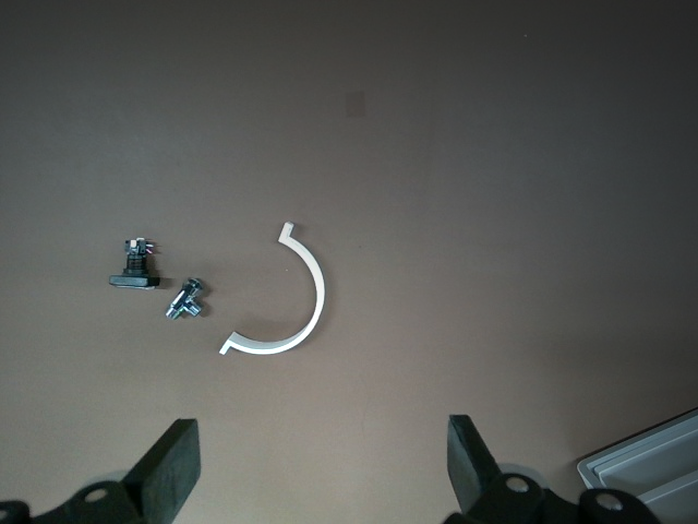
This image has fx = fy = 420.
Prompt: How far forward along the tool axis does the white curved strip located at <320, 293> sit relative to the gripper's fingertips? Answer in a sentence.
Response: Measured along the approach axis, the fingertips are short of the white curved strip located at <320, 293> by 14.9 inches.

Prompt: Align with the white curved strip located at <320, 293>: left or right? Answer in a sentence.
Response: In this image, the white curved strip located at <320, 293> sits on the gripper's left.

